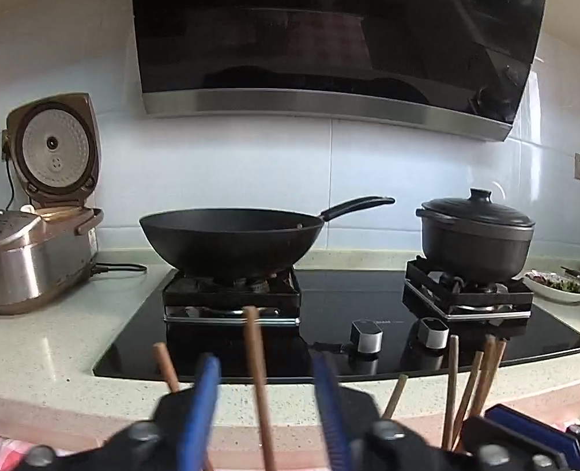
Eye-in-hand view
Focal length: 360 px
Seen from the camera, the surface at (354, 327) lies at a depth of 17.7 inches.
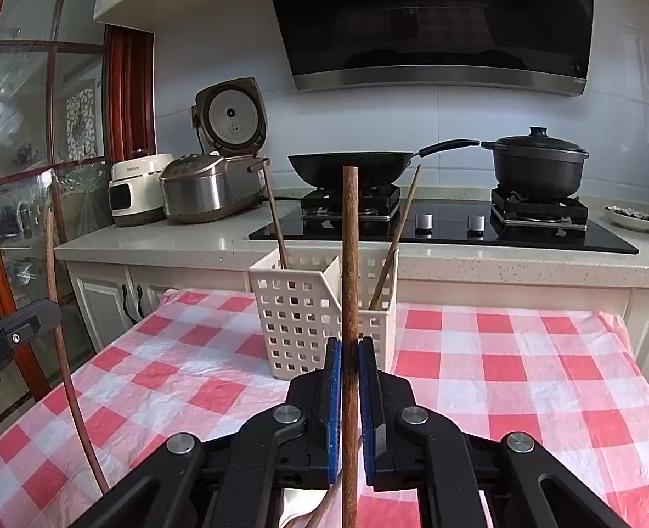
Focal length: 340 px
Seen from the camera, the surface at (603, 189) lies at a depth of 32.7 inches.
